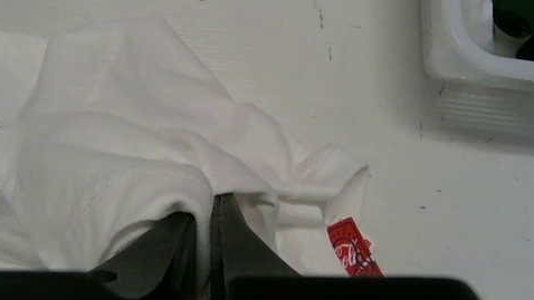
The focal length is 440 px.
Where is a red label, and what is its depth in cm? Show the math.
Position in the image: (353, 249)
Endpoints: (337, 257), (370, 244)
Size in the image = √((370 - 337)² + (257 - 244)²) = 35 px
Real size ≈ 2.9 cm
Distance from the camera = focal length × real size / size in the image = 440 × 2.9 / 35 = 36.5 cm
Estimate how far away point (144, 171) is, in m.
0.147
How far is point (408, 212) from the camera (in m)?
0.365
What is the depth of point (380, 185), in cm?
36.9
